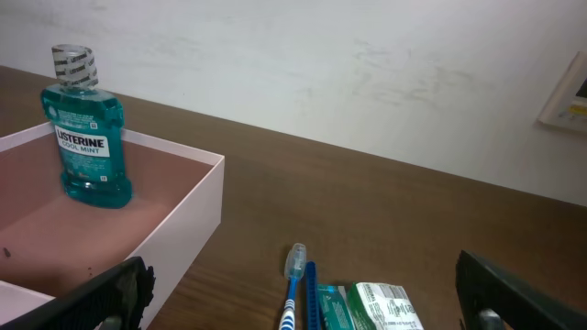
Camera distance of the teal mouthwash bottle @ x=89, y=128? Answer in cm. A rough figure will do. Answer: It's roughly 29 cm from the lens.
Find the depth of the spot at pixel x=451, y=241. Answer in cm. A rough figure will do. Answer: Around 41 cm.
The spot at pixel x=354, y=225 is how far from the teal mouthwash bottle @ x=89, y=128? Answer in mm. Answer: About 332 mm apart.
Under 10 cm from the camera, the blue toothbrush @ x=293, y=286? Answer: No.
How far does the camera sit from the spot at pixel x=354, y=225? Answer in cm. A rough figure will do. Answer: It's roughly 41 cm from the lens.
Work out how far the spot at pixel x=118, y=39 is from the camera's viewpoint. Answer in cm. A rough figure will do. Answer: Estimated at 62 cm.
